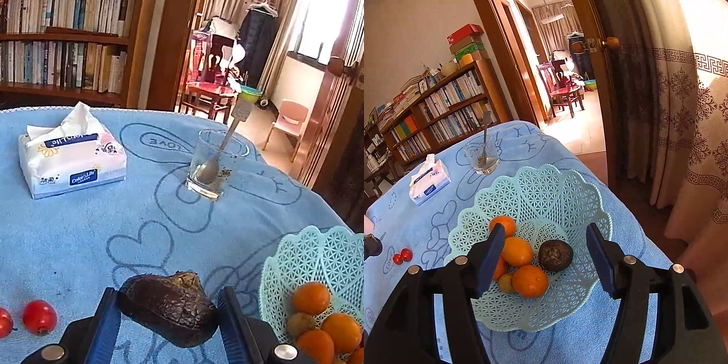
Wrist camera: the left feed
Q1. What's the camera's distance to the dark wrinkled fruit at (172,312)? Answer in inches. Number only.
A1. 4.0

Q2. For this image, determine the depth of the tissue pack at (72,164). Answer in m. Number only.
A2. 0.336

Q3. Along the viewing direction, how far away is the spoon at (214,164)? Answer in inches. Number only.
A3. 14.9

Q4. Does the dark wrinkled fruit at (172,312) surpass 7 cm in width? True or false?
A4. false

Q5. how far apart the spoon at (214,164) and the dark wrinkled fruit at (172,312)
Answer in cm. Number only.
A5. 29.9

